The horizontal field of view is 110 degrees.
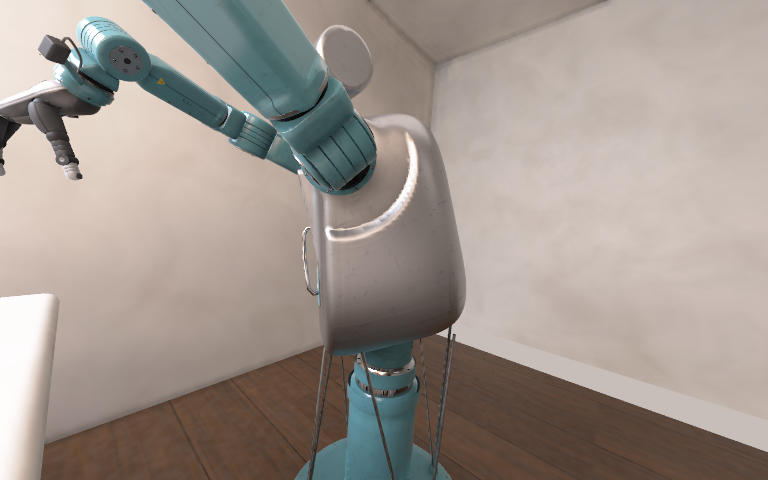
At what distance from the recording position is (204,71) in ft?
4.416

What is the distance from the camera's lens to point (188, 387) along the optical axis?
4.635 feet

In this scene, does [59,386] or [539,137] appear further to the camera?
[539,137]

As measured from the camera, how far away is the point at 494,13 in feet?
7.042

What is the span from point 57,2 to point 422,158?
5.124 ft

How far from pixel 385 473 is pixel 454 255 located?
50.6 cm

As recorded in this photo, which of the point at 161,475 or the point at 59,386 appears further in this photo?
the point at 59,386

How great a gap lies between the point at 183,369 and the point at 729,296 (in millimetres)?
3101

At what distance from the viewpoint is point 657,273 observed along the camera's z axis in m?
1.793

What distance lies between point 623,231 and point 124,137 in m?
2.921

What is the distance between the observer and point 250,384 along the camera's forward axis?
152.3 cm

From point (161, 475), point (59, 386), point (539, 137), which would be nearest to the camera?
point (161, 475)

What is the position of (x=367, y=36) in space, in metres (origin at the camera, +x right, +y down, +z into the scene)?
(-0.130, -1.608, 2.132)

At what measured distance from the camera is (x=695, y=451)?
1.246m

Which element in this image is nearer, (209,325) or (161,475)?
(161,475)

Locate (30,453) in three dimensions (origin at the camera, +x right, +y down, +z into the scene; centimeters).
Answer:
(-29.7, 17.9, 22.7)

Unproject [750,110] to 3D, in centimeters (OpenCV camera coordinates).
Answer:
(210.2, -74.3, 154.8)

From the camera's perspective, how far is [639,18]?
72.85 inches

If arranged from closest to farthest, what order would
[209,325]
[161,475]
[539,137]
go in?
[161,475], [209,325], [539,137]

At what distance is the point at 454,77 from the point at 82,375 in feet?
11.076

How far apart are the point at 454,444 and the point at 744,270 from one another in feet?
6.406

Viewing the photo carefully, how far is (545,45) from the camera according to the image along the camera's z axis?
221.6 centimetres

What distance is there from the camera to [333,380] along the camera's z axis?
5.295ft
